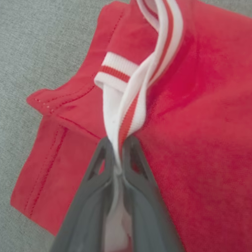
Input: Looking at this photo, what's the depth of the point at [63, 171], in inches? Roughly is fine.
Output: 6
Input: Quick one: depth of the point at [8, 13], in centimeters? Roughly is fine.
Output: 23
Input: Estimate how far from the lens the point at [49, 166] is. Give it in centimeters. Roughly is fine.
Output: 16
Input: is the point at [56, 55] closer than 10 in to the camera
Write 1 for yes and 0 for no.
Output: 1
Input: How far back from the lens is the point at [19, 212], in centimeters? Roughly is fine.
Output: 17
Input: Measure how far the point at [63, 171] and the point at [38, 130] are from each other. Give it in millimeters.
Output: 35
